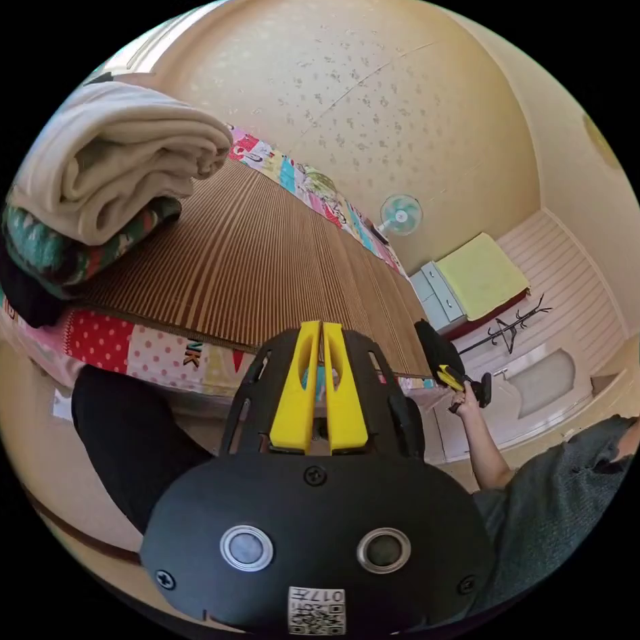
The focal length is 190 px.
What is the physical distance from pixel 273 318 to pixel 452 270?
11.336ft

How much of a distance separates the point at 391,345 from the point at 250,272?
77.4 centimetres

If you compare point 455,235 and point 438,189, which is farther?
point 455,235

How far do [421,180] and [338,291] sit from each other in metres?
2.395

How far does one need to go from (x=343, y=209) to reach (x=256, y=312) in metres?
1.817

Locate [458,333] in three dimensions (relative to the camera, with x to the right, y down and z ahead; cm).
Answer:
(245.2, 22.2, 284.4)

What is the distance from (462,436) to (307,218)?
154.70 inches

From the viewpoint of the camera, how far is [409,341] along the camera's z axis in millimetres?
1162

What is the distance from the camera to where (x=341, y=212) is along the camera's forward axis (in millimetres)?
1723

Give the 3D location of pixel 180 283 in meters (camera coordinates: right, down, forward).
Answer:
(-0.335, -0.091, 0.383)

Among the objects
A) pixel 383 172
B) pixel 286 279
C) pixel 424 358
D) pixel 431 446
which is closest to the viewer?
pixel 286 279

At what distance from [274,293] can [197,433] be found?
977 millimetres

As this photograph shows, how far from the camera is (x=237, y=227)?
2.023ft

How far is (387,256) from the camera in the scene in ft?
6.407

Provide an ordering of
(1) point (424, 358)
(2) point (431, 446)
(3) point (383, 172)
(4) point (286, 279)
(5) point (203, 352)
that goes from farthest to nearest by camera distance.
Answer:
1. (2) point (431, 446)
2. (3) point (383, 172)
3. (1) point (424, 358)
4. (4) point (286, 279)
5. (5) point (203, 352)

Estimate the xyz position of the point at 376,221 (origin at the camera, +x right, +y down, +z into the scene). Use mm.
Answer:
(803, -1418, 2468)

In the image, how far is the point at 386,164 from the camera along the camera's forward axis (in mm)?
1799

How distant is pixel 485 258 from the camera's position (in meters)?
2.392

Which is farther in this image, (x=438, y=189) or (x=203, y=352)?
(x=438, y=189)

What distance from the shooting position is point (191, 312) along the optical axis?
1.221 feet

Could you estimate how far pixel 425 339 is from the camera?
133.4cm

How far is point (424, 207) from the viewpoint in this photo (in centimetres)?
225.0
